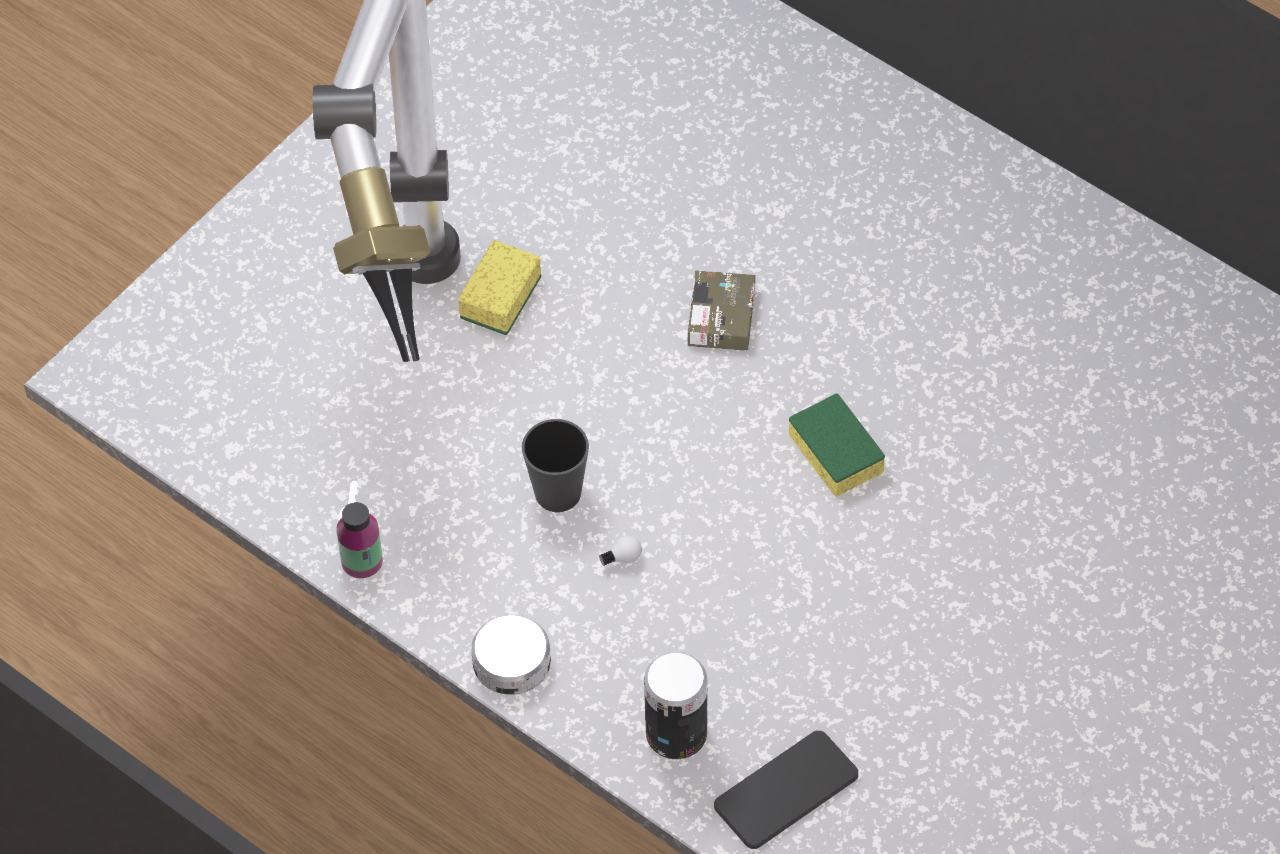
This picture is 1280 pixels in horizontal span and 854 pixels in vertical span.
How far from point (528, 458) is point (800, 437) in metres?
0.309

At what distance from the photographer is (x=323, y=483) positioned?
4284 mm

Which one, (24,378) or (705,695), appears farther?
(24,378)

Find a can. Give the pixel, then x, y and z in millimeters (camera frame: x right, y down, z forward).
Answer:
[675, 705], at (37, 290, 3981)

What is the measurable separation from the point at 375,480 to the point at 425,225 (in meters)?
0.305

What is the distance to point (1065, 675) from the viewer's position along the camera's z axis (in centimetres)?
413.1

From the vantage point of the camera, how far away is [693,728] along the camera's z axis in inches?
158.69

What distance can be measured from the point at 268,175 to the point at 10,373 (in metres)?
0.875

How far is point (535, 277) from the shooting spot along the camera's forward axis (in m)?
4.418

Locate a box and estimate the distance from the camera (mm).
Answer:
(721,310), 4375 mm

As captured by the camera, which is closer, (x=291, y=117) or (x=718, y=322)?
(x=718, y=322)

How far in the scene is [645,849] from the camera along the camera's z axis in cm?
483.4

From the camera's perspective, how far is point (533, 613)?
4.185m

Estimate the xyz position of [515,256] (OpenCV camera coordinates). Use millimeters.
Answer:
(-144, -197, 4408)

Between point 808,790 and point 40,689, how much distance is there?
2.667ft

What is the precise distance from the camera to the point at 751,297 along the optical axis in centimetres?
438.5

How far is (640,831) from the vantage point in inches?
190.87

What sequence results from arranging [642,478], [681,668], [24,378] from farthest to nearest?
[24,378] → [642,478] → [681,668]

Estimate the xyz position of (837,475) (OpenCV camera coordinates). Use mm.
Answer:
(219, 54, 4239)
